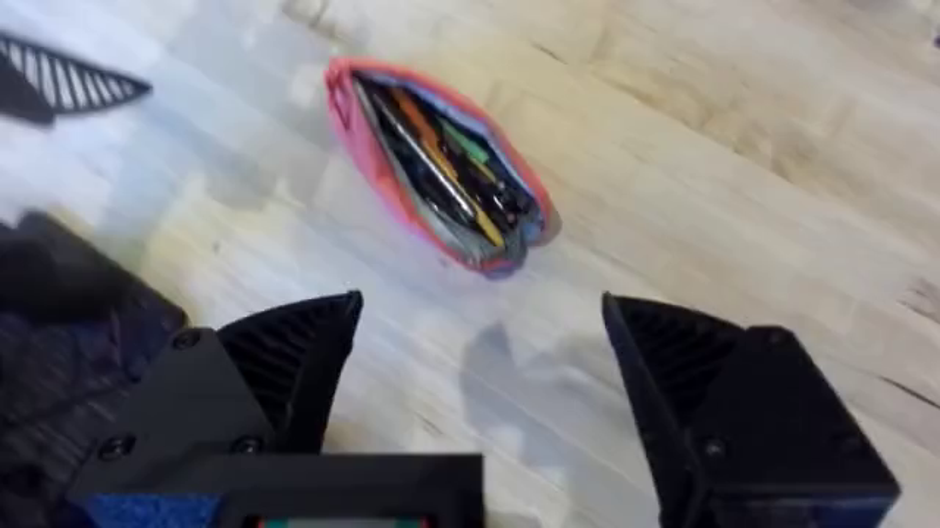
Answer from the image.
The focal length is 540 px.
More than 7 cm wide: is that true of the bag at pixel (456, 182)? yes
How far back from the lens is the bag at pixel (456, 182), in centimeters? The bag at pixel (456, 182) appears at a camera distance of 43.8 cm.
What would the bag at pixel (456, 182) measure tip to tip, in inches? End to end, the bag at pixel (456, 182) spans about 8.3 in.
